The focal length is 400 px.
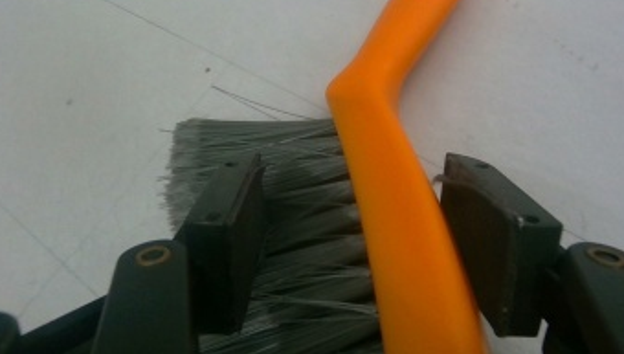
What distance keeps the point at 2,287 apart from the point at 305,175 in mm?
112

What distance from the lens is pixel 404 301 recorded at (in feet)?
0.260

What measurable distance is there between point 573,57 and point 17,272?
0.663ft

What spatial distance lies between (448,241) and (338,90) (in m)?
0.052

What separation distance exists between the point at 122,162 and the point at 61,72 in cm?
5.9

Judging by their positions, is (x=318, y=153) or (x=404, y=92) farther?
(x=404, y=92)

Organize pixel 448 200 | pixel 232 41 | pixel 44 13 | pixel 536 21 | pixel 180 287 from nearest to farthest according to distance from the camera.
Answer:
pixel 180 287 → pixel 448 200 → pixel 536 21 → pixel 232 41 → pixel 44 13

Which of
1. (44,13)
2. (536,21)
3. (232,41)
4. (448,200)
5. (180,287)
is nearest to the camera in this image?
(180,287)

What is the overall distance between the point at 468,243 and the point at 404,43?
0.211 ft

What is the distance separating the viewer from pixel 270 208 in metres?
0.108

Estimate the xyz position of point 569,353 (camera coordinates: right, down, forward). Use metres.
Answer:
(0.041, 0.028, 0.063)

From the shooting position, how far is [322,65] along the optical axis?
0.484ft

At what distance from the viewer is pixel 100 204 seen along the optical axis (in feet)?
0.466

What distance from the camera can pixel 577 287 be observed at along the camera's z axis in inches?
2.38

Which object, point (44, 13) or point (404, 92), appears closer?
point (404, 92)

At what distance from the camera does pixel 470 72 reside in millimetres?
136

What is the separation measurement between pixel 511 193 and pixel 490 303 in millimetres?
21

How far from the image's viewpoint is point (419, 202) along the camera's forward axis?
88 mm

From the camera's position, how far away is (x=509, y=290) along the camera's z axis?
70mm

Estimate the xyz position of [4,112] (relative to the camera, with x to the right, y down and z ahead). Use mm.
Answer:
(-129, -27, 167)

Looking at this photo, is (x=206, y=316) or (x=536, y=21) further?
(x=536, y=21)

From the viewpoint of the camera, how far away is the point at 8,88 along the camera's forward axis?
0.171 metres

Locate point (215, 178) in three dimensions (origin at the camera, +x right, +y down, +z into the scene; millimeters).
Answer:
(-21, 0, 87)
